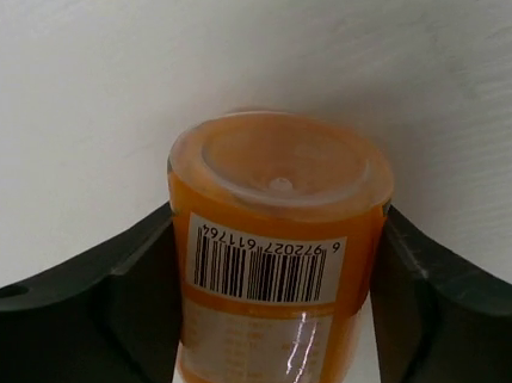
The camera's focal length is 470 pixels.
Q1. Where in the image can you see the squat orange bottle?
A1. [277, 271]

